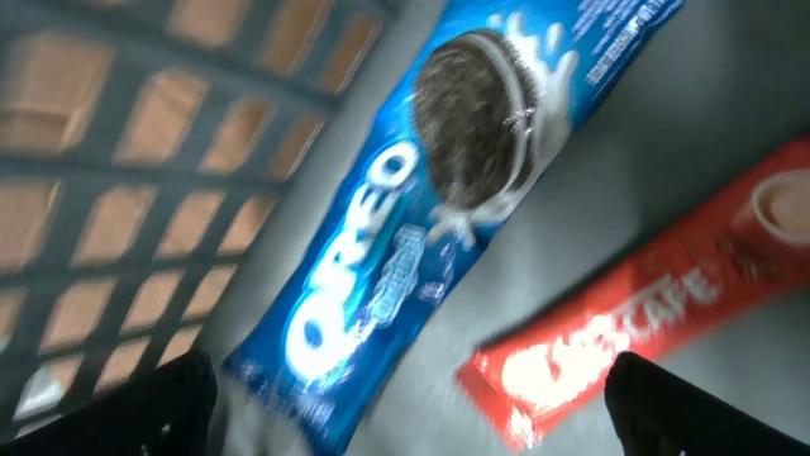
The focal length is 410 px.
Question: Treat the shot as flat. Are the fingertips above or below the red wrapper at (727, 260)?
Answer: Below.

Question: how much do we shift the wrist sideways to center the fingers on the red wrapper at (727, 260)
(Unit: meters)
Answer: Right by 0.083 m.

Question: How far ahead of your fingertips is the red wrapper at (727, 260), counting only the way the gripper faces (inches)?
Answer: About 0.8 in.

